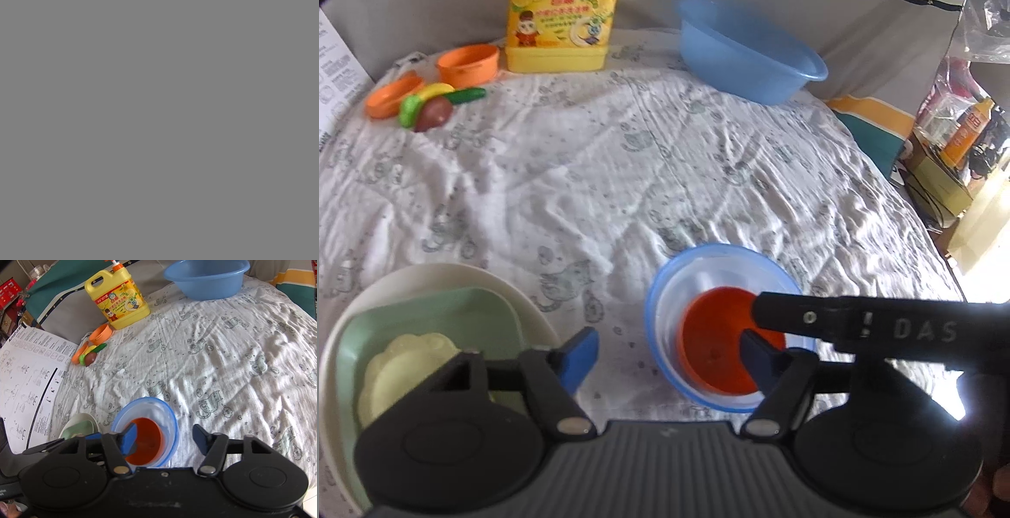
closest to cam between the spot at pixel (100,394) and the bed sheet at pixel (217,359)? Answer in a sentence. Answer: Between the bed sheet at pixel (217,359) and the spot at pixel (100,394), the nearer to the camera turns out to be the bed sheet at pixel (217,359).
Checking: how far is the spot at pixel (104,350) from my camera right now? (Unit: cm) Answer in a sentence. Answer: From the viewpoint of this photo, the spot at pixel (104,350) is 44.6 centimeters away.
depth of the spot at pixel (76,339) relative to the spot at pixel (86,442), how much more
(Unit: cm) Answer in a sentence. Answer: The spot at pixel (76,339) sits deeper in the scene than the spot at pixel (86,442), by 60.3 centimeters.
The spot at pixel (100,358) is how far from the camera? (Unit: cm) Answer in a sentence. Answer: The distance between the lens and the spot at pixel (100,358) is 43.2 centimeters.
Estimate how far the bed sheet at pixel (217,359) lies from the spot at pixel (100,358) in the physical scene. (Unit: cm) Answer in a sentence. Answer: A string stretched from the spot at pixel (100,358) to the bed sheet at pixel (217,359) would measure 35.6 centimeters.
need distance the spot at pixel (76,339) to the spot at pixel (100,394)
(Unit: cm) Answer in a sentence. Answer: The direct distance between the spot at pixel (76,339) and the spot at pixel (100,394) works out to 57.3 centimeters.
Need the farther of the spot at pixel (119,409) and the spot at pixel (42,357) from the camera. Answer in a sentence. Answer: Of the pair the spot at pixel (119,409) and the spot at pixel (42,357), the one farther out is the spot at pixel (42,357).
